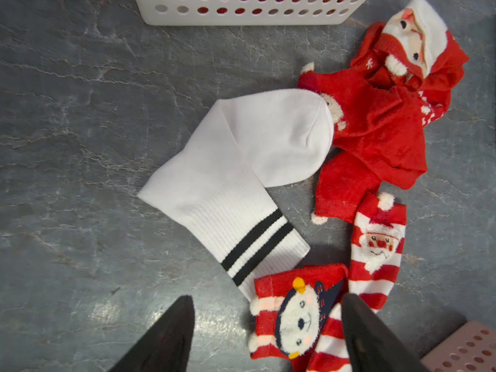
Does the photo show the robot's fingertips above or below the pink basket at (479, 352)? above
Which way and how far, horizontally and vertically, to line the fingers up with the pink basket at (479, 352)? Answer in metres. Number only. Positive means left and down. [-0.253, 0.190]
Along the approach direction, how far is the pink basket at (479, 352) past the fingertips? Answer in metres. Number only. 0.080
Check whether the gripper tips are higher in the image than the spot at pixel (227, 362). yes
